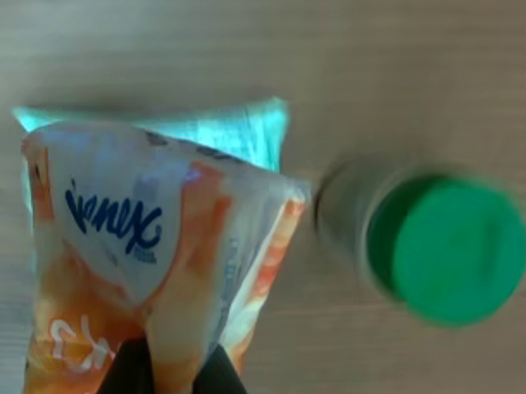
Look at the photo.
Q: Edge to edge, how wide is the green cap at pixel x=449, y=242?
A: 68 millimetres
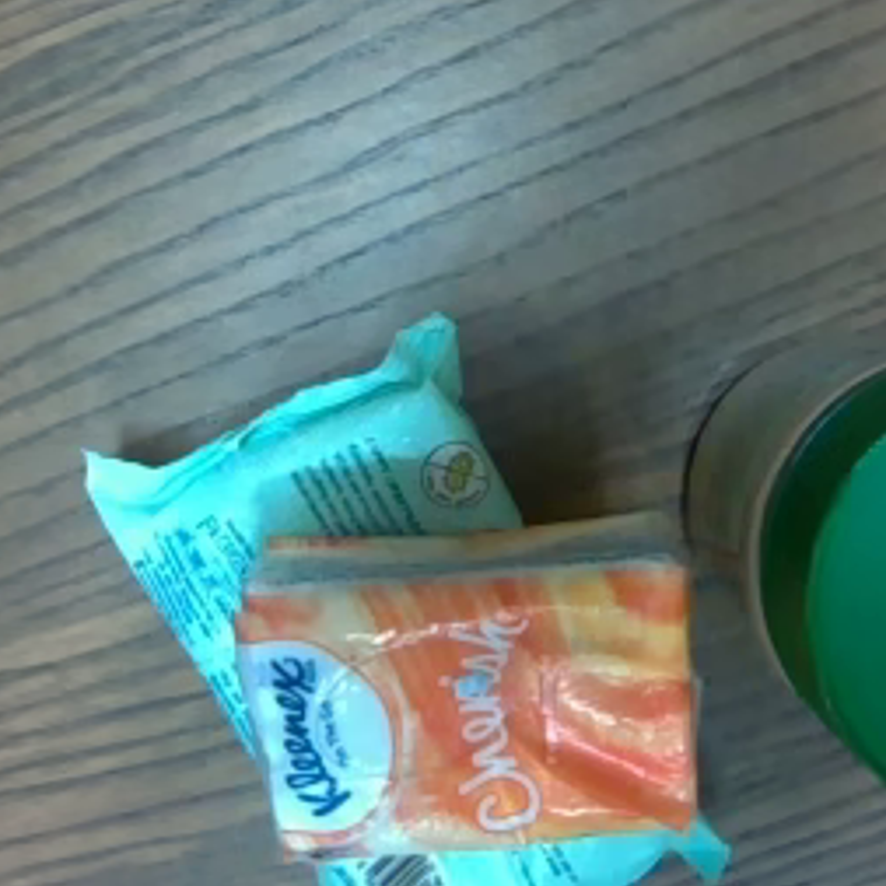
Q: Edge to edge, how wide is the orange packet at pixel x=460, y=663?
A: 73 millimetres
